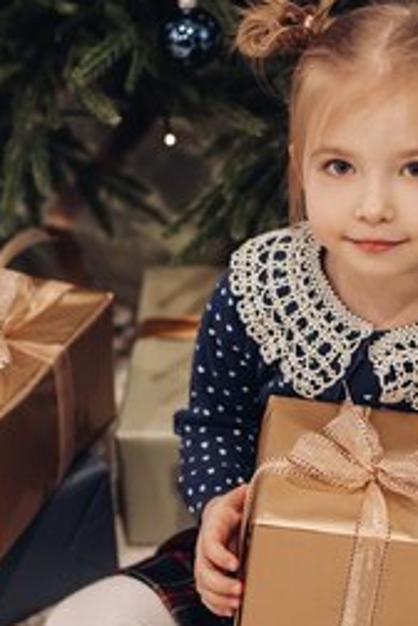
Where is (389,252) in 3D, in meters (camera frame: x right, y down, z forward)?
(0.14, -0.05, 1.20)

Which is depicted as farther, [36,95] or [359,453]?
[36,95]

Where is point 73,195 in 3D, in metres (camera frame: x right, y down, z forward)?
(-0.17, -0.15, 2.03)

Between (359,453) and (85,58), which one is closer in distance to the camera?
(359,453)

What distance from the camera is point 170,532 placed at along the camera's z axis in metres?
1.64

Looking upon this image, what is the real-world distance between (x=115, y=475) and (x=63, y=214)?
0.42 meters

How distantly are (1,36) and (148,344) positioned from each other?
0.36 meters

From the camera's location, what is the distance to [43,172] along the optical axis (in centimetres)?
159

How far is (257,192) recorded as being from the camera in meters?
1.60

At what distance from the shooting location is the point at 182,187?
81.5 inches

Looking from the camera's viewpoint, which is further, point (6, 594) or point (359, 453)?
point (6, 594)

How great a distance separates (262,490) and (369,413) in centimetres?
11

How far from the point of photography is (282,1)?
1.24 metres

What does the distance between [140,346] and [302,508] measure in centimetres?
52

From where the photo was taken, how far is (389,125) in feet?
3.84

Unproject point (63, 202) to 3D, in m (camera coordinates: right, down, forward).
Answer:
(-0.19, -0.14, 2.01)

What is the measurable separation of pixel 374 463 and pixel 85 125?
1.10 meters

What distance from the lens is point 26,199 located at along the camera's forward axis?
72.3 inches

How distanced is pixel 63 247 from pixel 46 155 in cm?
31

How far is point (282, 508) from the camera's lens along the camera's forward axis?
118 cm

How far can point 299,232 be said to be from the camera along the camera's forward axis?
1335mm
